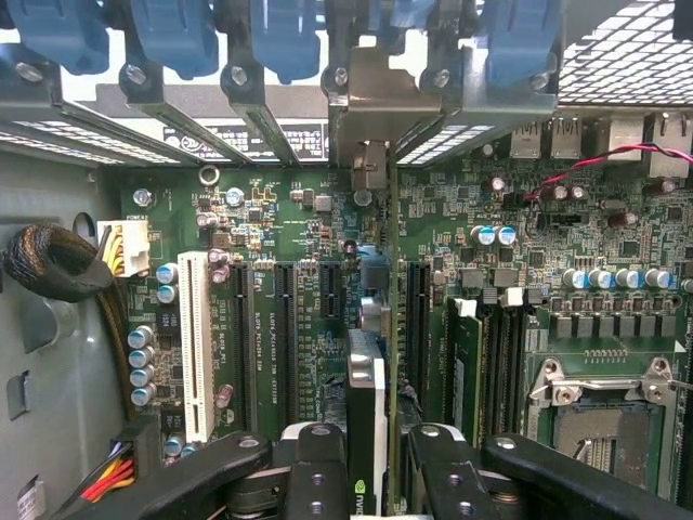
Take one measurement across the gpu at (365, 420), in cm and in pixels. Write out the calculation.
Physical span ≈ 1.3 cm
Endpoints: (346, 421), (386, 420)
Span in the image = √((386 − 346)² + (421 − 420)²) = 40 px
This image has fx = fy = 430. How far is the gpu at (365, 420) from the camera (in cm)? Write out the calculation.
Depth = focal length × physical span ÷ span in the image = 430 × 1.3 ÷ 40 = 14.0 cm
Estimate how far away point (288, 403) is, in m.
0.20
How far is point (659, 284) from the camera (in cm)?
19.9
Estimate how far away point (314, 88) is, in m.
0.20
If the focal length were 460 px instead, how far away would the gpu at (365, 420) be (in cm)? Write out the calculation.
Depth = focal length × physical span ÷ span in the image = 460 × 1.3 ÷ 40 = 14.9 cm
